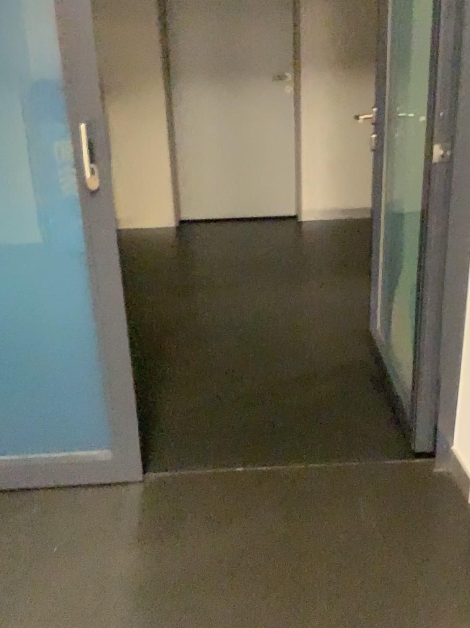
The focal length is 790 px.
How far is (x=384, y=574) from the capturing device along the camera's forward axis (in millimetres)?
2062

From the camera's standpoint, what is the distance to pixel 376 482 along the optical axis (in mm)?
2484

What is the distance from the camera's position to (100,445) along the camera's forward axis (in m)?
2.54

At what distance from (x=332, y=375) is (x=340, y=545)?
1202 millimetres

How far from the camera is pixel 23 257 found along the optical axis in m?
2.32

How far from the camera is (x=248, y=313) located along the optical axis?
4.11 m

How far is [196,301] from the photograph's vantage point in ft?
14.1

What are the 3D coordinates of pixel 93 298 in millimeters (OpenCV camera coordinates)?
(-413, -46, 2324)

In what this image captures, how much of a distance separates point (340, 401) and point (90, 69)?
1599 millimetres

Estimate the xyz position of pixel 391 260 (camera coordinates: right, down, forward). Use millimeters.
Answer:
(633, -212, 3168)

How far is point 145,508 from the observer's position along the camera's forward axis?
2400 millimetres

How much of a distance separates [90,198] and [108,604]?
3.53 ft

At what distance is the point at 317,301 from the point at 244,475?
72.2 inches

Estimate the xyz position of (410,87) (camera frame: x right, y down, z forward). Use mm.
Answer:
(651, -837, 2935)

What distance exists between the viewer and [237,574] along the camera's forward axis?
2.10 m

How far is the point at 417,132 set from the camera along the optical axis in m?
2.96

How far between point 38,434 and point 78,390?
0.31m
